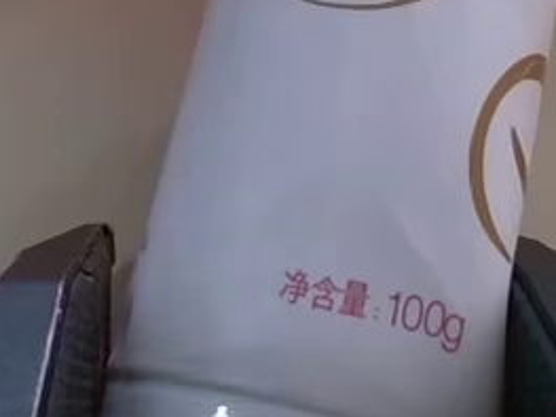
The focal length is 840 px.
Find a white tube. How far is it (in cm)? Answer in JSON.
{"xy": [301, 415], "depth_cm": 7.1}
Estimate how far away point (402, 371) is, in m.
0.072
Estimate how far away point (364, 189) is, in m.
0.076
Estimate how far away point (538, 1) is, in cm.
8.8
